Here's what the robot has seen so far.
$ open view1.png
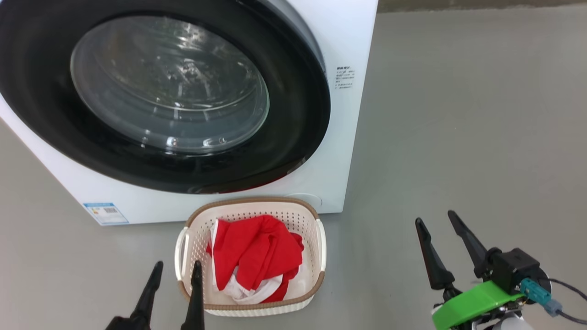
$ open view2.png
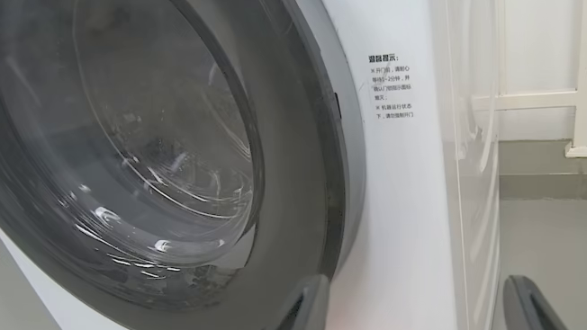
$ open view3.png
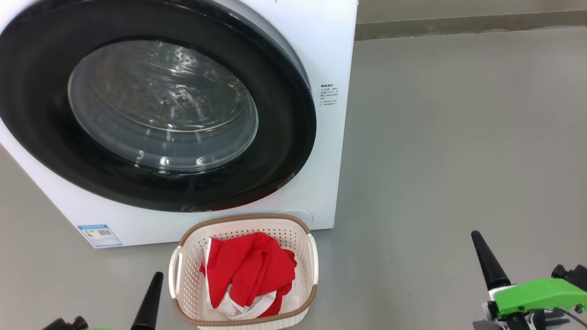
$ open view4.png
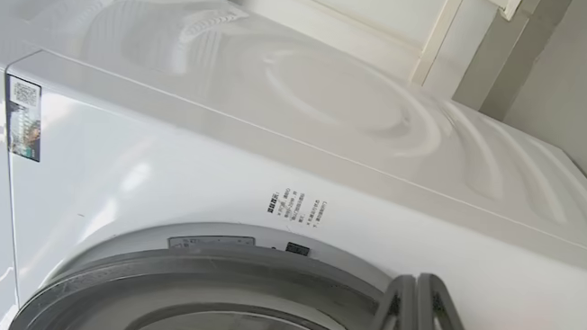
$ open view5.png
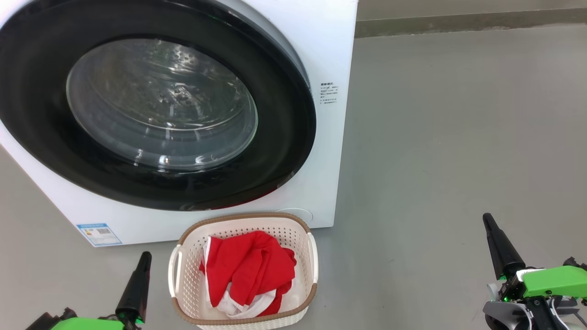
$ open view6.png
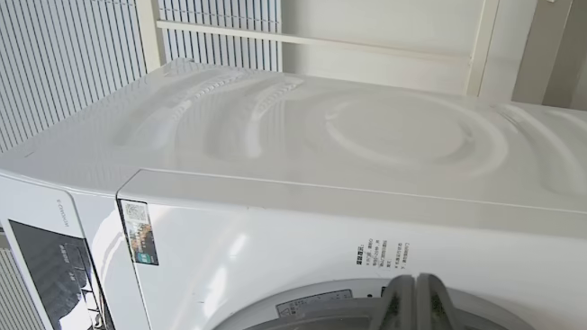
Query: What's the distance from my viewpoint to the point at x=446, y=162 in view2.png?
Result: The camera is 359 mm from the point at x=446, y=162 in view2.png.
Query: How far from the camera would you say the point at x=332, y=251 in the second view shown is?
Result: Maybe 369 mm.
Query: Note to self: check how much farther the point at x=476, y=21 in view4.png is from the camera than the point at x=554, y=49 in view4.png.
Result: That's about 232 mm.
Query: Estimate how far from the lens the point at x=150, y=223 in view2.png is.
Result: Its depth is about 597 mm.
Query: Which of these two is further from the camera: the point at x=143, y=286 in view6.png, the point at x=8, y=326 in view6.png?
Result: The point at x=8, y=326 in view6.png is the farther one.
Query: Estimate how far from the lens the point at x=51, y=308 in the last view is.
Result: Maybe 511 mm.
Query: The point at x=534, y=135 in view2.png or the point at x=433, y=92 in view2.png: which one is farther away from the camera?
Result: Farther: the point at x=534, y=135 in view2.png
